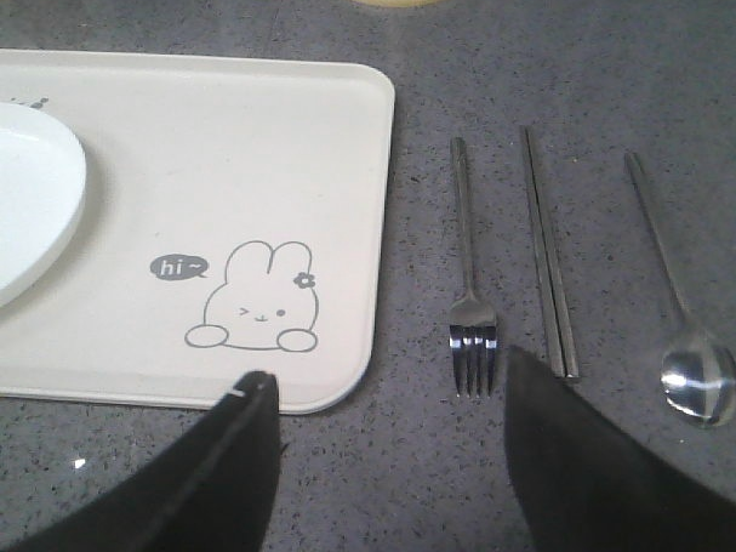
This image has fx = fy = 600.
**If the gripper were to line up with the spoon, would it shift left or right?**
My answer: right.

**If the gripper were to line up with the fork, would it shift left or right?**
My answer: right.

**If the gripper were to line up with the tray at pixel (220,260), would it shift left or right?**
My answer: left.

**If the gripper were to line up with the white plate at pixel (41,154), would it shift left or right?**
My answer: left.

**Along the tool's pointing axis, how far past the tip is the white plate at pixel (41,154)? Give it in centimetres.**
28.6 cm ahead.

